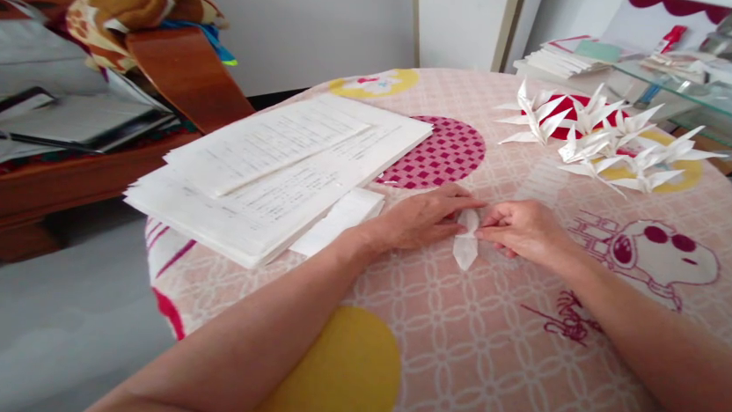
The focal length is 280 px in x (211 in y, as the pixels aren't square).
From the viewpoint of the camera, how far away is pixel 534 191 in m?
0.353

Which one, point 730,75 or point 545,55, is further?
point 545,55

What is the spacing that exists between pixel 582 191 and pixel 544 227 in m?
0.181

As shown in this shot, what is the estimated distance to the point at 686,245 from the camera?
25.5cm

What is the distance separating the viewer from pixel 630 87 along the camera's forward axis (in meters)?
0.751

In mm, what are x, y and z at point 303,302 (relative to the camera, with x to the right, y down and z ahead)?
(-47, 104, 264)

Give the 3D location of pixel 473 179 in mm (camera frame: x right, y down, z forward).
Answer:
(158, -51, 386)

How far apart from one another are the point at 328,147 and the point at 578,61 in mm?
833

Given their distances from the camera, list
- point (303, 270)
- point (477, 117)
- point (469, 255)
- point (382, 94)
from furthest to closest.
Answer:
point (382, 94), point (477, 117), point (469, 255), point (303, 270)

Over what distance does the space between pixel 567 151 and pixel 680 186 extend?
185 millimetres

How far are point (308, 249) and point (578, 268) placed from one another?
28.8cm

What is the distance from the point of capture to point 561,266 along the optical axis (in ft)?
0.732

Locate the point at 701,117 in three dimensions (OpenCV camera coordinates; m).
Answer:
(1.162, -0.407, 0.657)

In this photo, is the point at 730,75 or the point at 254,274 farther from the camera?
the point at 730,75

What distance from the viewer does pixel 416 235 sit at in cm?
28.6

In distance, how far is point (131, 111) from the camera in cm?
90.8

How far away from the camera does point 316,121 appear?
51.8cm

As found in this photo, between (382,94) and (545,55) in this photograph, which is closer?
(382,94)

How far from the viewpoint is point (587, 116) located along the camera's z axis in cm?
38.5

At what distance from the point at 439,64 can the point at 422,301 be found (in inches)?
61.14

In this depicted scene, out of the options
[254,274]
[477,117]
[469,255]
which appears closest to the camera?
[469,255]

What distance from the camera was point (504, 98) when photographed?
51.7 centimetres

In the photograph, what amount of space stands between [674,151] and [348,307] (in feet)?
1.768
